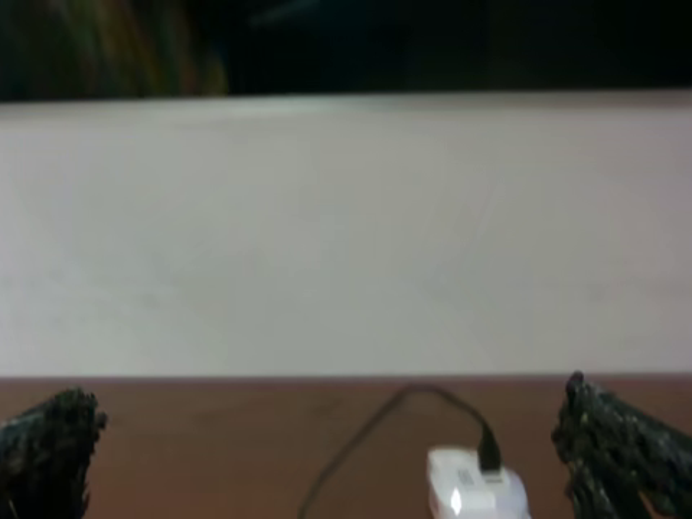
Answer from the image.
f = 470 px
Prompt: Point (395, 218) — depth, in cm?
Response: Approx. 61.4 centimeters.

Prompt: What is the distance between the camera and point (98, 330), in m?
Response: Approx. 0.624 meters.

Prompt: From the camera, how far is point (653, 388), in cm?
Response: Approx. 62.7 centimeters.

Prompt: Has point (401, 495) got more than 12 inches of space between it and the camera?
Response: Yes.

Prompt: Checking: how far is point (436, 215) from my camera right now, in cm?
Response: Approx. 61.6 centimeters.

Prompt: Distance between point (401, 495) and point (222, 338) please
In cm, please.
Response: Approx. 32.3 centimeters.

